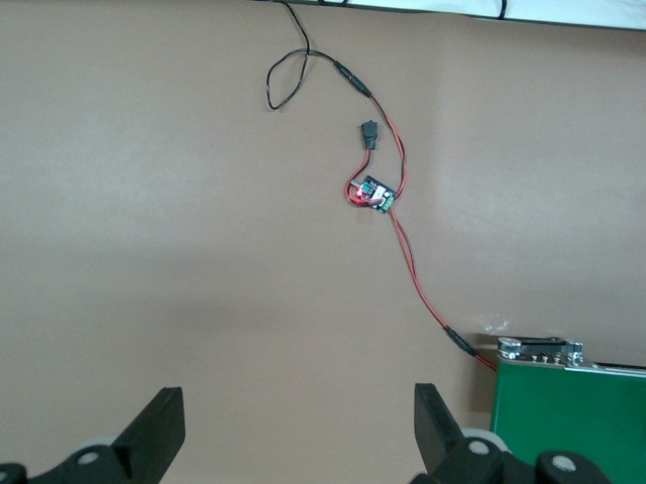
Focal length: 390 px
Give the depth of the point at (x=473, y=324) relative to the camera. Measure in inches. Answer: 22.2 inches
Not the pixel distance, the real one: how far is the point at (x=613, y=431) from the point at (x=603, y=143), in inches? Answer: 15.1 inches
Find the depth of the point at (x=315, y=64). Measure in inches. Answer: 21.6 inches
